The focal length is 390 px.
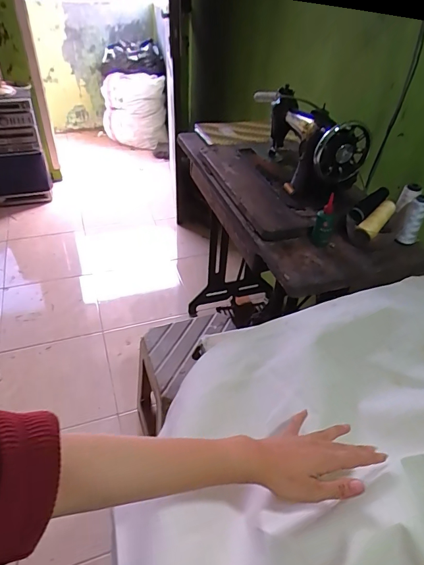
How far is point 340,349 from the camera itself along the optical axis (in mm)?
629

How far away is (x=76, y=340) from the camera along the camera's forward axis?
155.3 cm

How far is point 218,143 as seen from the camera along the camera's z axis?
123.5 cm

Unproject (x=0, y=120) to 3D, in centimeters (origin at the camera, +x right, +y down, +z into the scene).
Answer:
(-106.8, -82.2, 198.2)

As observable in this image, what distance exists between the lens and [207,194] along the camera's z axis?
45.29 inches

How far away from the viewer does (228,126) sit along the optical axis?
1.359 meters

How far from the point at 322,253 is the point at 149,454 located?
0.623m

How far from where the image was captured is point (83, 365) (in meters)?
1.495

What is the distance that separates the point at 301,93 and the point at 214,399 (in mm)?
913

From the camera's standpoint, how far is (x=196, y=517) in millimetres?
432

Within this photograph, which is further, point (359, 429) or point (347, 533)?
point (359, 429)

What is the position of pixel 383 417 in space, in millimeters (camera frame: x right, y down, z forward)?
(244, 192, 557)

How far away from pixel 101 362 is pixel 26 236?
0.975 meters

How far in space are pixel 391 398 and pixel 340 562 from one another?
27.9 cm

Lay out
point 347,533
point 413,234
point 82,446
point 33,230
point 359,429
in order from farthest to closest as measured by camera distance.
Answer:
point 33,230, point 413,234, point 359,429, point 347,533, point 82,446

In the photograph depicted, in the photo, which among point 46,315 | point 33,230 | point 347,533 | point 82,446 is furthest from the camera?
point 33,230

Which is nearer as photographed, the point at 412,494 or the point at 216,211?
the point at 412,494

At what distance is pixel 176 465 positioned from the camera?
1.195 feet

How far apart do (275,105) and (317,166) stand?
0.270m

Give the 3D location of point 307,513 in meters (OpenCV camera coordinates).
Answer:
(0.106, 0.257, 0.436)

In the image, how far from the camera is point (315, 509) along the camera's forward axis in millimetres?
442

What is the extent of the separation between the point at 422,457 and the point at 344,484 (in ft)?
0.423

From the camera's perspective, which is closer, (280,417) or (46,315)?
(280,417)
